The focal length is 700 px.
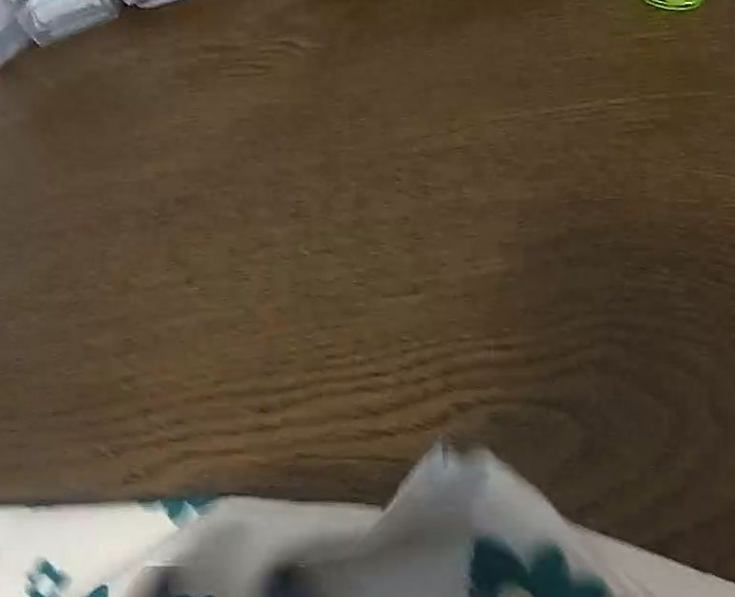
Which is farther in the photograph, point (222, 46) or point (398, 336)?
point (222, 46)

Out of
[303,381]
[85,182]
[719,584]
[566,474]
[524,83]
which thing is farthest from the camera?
[85,182]

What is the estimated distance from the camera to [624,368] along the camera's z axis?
180 millimetres

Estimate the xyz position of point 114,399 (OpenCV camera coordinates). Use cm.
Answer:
(-8.0, 3.1, 21.5)

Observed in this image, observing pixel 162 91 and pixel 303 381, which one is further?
pixel 162 91

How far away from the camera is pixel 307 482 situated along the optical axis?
18.4cm

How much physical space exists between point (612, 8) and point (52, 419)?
26.1 centimetres

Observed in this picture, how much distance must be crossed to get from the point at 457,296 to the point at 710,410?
0.257ft

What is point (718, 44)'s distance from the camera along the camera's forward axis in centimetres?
23.7

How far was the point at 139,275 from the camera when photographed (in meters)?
0.242

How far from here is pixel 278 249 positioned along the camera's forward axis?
23.1 cm

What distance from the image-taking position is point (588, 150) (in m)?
0.223

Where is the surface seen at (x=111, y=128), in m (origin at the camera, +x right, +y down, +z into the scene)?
(-0.110, -0.078, 0.298)

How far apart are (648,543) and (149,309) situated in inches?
6.68

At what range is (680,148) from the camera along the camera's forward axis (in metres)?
0.215

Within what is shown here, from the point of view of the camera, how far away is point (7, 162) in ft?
1.017

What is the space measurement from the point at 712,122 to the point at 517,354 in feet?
0.368

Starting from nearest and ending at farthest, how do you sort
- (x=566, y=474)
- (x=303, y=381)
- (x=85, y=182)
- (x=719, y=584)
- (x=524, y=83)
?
1. (x=719, y=584)
2. (x=566, y=474)
3. (x=303, y=381)
4. (x=524, y=83)
5. (x=85, y=182)

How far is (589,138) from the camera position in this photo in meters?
0.225

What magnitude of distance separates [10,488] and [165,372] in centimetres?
6.6

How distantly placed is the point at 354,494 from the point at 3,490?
12.0cm

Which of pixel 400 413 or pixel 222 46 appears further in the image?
pixel 222 46

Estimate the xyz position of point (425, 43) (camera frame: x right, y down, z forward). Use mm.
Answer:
(26, -101, 271)
